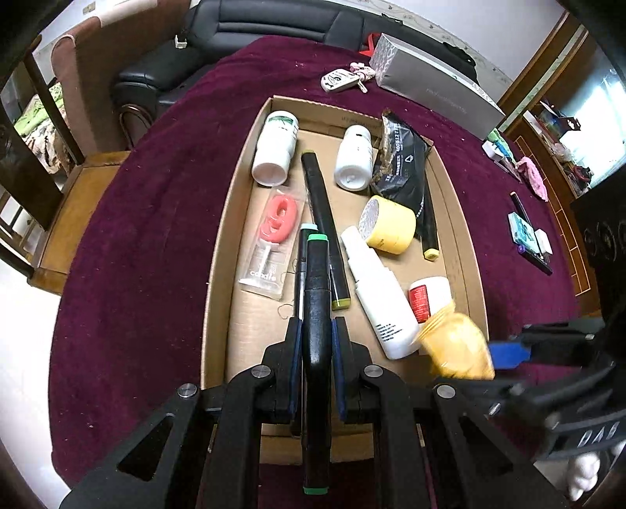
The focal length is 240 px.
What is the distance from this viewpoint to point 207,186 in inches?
7.03

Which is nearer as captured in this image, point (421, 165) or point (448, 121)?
point (421, 165)

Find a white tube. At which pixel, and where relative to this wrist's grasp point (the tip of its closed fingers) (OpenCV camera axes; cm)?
(378, 290), offset (4.3, -1.8, 2.5)

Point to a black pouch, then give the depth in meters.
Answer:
(403, 165), 0.202 meters

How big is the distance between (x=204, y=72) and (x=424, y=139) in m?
1.201

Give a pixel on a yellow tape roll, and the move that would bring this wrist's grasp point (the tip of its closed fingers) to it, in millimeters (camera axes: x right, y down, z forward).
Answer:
[389, 225], offset (54, -62, 32)

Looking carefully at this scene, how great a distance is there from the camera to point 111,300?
0.123 meters

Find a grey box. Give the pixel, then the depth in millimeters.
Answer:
(430, 86), 322 millimeters

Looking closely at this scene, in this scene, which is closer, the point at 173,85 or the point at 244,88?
the point at 244,88

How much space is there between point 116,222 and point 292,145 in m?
0.163

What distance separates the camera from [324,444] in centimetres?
9.4

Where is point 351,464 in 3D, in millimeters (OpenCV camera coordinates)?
(27, 144, 127)

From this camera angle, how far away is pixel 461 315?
4.22 inches

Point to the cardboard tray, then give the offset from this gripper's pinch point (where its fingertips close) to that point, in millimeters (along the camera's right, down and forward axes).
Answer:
(223,243), offset (-54, -48, 7)

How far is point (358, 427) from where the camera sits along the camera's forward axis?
0.137 metres

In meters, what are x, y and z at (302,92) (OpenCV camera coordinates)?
(-0.016, -0.247, 0.280)

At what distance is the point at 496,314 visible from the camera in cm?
21.4

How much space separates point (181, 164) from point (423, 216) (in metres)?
0.233

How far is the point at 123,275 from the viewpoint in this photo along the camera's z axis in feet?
0.434

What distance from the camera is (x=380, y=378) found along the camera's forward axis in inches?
2.93

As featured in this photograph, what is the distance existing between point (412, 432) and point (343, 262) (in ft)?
0.421

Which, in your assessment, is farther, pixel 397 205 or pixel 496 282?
pixel 496 282
